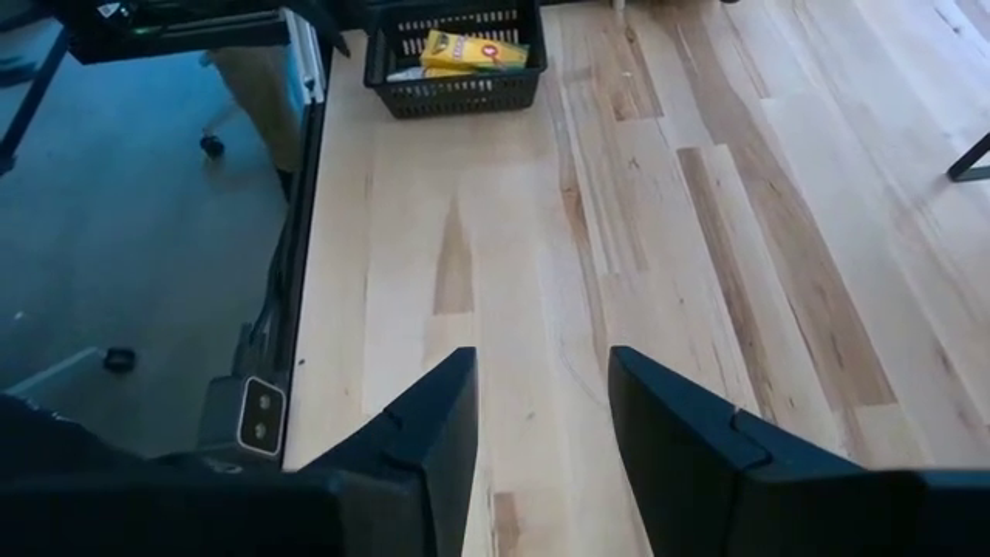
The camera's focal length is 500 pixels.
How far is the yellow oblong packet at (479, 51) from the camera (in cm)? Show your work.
Physical size ≈ 9.4 cm
Opposite edges: (426, 48), (526, 55)
Apparent size = √((526 − 426)² + (55 − 48)²) = 100 px
Distance = focal length × physical size / apparent size = 500 × 9.4 / 100 = 47.0 cm
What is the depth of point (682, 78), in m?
0.47
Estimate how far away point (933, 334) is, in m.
0.34
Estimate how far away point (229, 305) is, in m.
1.35
